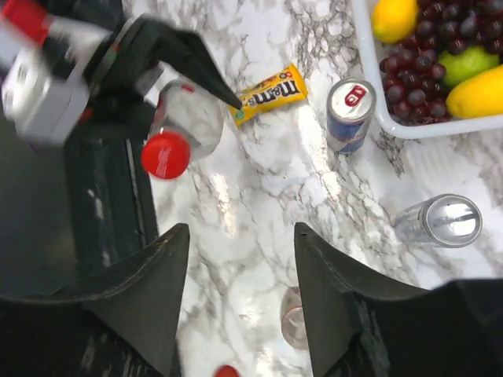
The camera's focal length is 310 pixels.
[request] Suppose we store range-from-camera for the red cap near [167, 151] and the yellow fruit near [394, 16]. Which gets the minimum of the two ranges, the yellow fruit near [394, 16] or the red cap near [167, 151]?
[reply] the red cap
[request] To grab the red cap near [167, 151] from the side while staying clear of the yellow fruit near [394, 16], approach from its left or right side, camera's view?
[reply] left
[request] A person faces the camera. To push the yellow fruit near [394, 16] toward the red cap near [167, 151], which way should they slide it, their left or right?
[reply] right
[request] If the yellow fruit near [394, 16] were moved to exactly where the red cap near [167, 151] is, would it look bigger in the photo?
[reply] yes
